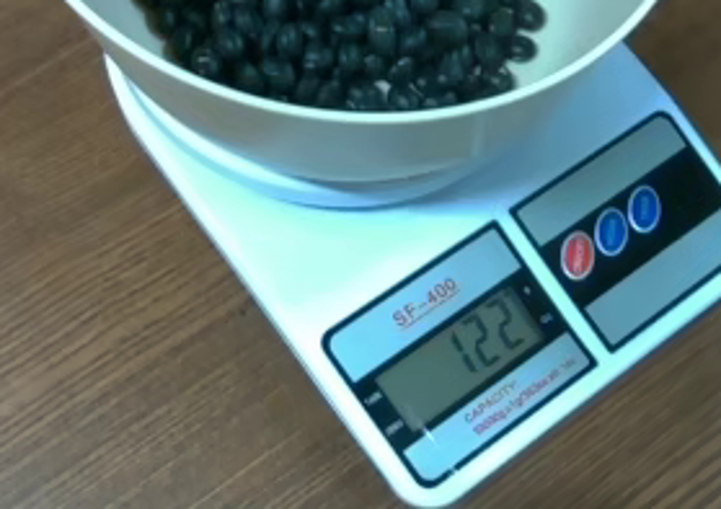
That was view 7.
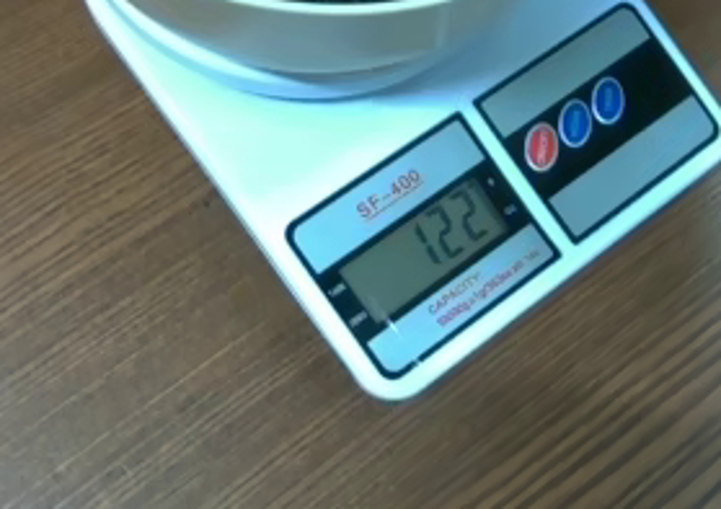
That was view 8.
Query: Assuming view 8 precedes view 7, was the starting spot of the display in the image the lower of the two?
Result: No.
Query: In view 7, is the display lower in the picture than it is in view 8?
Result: Yes.
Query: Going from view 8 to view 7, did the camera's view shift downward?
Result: No.
